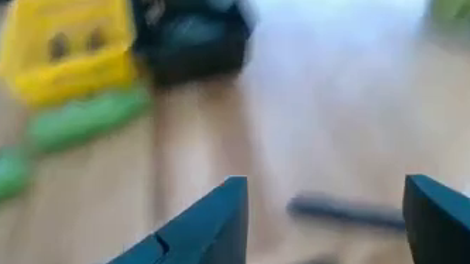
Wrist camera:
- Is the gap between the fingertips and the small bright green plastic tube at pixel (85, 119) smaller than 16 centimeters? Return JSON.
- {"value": false}
